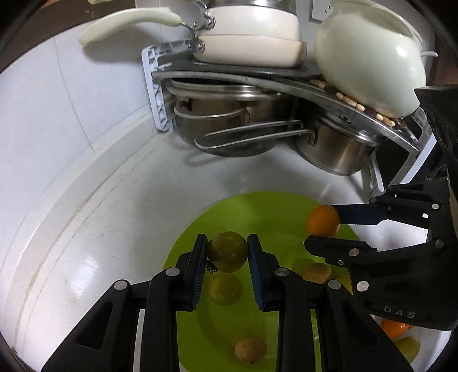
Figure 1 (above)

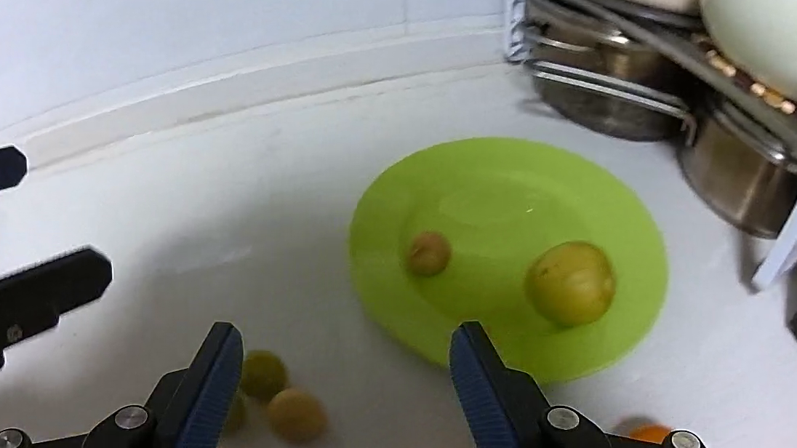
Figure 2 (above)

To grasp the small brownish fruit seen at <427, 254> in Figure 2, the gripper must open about 0.028m.
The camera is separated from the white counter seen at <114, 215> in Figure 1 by 0.199m.
